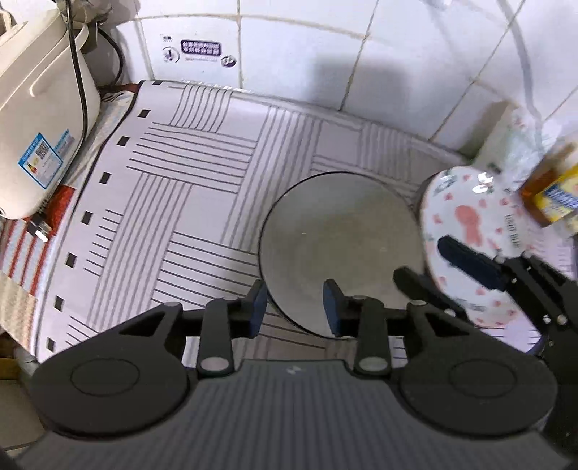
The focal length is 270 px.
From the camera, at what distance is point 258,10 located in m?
0.236

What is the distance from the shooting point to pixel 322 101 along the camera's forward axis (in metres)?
0.352

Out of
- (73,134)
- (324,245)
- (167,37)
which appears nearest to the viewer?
(324,245)

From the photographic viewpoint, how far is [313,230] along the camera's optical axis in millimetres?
192

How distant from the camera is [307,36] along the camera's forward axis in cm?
26.1

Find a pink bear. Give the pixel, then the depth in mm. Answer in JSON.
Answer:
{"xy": [469, 235], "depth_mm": 277}

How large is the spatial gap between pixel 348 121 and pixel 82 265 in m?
0.385

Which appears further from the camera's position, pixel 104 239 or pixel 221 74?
pixel 221 74

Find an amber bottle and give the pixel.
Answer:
[549,191]

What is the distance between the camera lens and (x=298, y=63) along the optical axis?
0.989 feet

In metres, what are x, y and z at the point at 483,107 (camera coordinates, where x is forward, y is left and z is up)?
(0.276, -0.264, 0.160)

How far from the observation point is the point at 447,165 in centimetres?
34.6

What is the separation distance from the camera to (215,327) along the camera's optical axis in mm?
76

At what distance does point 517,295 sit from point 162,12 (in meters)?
0.459

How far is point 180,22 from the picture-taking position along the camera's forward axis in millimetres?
253

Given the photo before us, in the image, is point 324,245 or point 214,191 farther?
point 214,191

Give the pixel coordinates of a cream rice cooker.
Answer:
(32,119)

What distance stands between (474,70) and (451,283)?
0.848ft

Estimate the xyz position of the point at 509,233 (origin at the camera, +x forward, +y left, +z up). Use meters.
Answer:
(0.277, -0.296, -0.014)

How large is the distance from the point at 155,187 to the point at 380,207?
0.242 m
